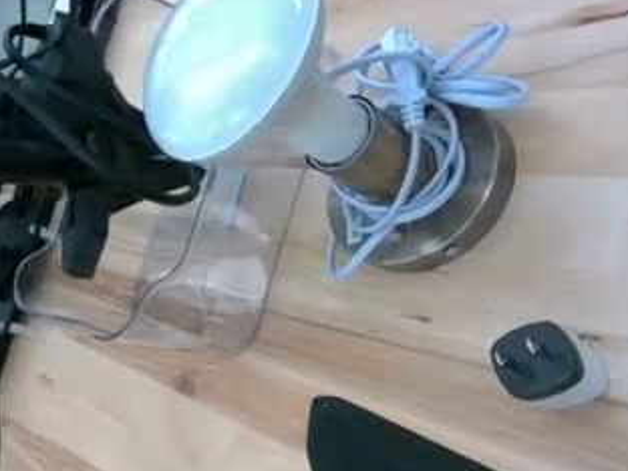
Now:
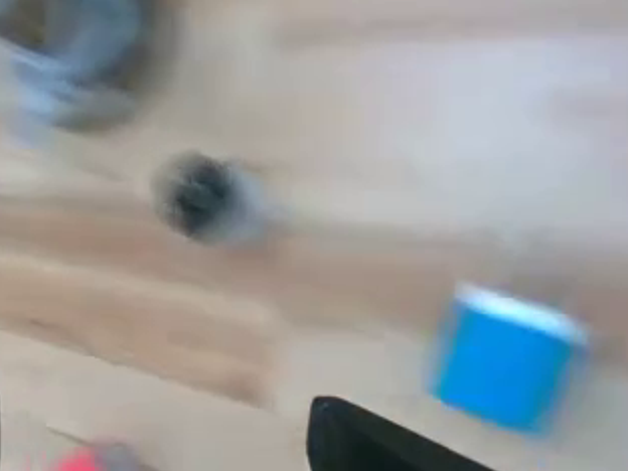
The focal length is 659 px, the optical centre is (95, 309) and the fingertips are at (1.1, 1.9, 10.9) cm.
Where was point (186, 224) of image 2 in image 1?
[505, 378]
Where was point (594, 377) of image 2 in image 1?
out of view
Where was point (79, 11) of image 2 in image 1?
[421, 167]
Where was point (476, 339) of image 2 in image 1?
out of view
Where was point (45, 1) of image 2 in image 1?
[392, 157]
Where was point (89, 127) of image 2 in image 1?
[404, 268]
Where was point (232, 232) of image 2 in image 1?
[558, 395]
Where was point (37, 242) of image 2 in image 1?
[328, 365]
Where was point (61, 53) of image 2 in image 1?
[396, 202]
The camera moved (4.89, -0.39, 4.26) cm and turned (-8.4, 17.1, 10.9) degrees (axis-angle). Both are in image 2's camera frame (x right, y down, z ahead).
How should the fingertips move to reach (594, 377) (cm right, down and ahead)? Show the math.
In image 1: out of view, so can't triangulate
Depth by eye ~ 21.5 cm
Right of the camera ~ 16.5 cm
Down from the camera ~ 2.3 cm
From the fingertips = (right, down, depth) - fingertips = (16.5, 2.3, 21.5) - (1.1, 1.9, 10.9) = (15.4, 0.4, 10.6) cm
Is that point where the fingertips would close? no
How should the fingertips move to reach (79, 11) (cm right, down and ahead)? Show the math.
In image 1: (421, 167)
Lens distortion: small
With the camera's turn undone = (421, 167) rotated by (8.4, -17.1, -10.9) degrees = (173, 40)
Disparity in x = 173 - 79 = 94 px
Pixels from centre = 173 - 95 = 78 px
Depth = (focal length * move right - pixels from centre * move ahead) / disparity = (659 * 4.89 - 78 * 4.26) / 94 = (3222.51 - 332.28) / 94 = 2890.23 / 94 = 30.7 cm
Right of the camera = (x - centre x) * depth / focal length = (79 - 95) * 30.7 / 659 = -0.7 cm
Down from the camera = (y - centre y) * depth / focal length = (11 - 309) * 30.7 / 659 = -13.9 cm
From the fingertips = (right, down, depth) - fingertips = (-0.7, -13.9, 30.7) - (1.1, 1.9, 10.9) = (-1.8, -15.8, 19.8) cm
Is that point where the fingertips would close? no
